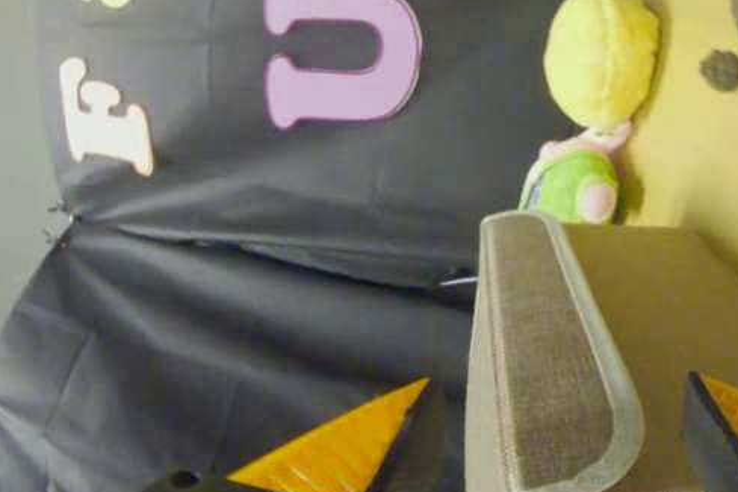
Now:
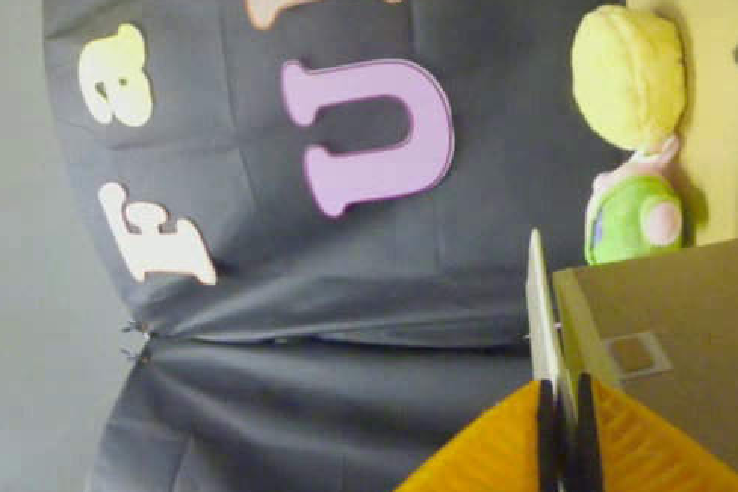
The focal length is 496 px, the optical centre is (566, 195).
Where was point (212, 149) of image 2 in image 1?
[181, 41]
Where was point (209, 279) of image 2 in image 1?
[145, 169]
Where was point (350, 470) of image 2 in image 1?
[243, 388]
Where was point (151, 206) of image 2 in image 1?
[107, 87]
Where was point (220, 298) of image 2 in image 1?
[151, 191]
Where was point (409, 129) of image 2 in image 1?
[376, 58]
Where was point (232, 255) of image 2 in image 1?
[173, 148]
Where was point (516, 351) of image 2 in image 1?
[428, 297]
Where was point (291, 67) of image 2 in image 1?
out of view
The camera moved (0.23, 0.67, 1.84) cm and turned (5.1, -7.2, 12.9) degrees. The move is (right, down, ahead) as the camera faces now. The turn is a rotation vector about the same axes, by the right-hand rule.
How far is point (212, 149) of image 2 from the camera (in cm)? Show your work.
Same point in image 1: (181, 41)
Lens distortion: too large to triangulate
Estimated depth: about 87.0 cm
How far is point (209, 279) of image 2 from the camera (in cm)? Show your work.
Same point in image 1: (145, 169)
Lens distortion: too large to triangulate
Estimated depth: about 102.0 cm
